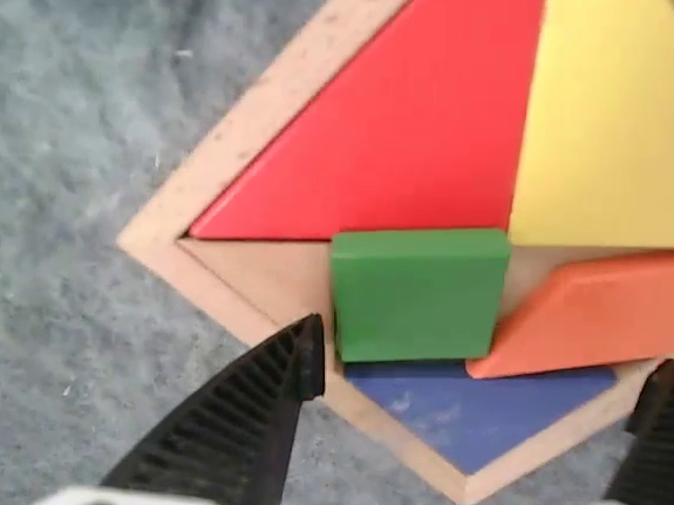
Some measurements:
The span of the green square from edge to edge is 4 centimetres.
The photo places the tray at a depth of 11 centimetres.
